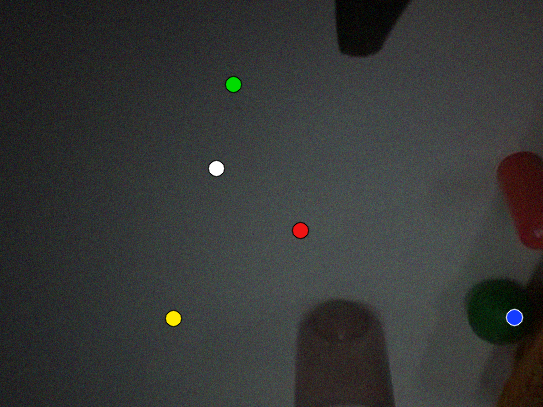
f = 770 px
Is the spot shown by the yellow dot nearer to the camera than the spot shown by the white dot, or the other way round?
the spot shown by the white dot
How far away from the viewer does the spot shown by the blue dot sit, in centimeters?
approximately 51.3 centimeters
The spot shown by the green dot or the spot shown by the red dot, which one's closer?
the spot shown by the green dot
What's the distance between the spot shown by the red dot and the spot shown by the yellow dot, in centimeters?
approximately 13.0 centimeters
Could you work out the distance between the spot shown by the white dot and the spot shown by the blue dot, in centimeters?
approximately 22.1 centimeters
